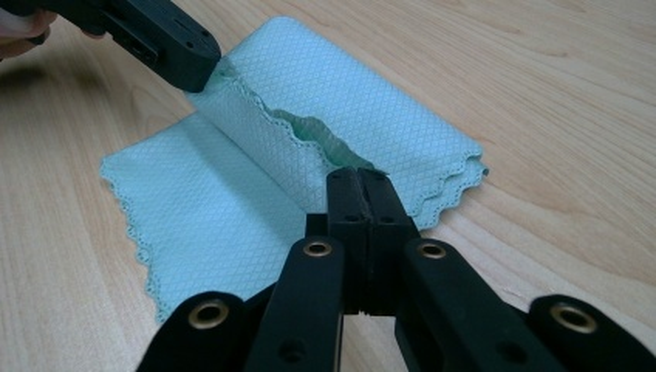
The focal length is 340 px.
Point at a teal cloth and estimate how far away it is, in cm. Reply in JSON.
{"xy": [217, 183], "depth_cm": 15.4}
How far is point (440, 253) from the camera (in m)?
0.071
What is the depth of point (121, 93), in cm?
19.5
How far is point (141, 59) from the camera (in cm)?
14.3
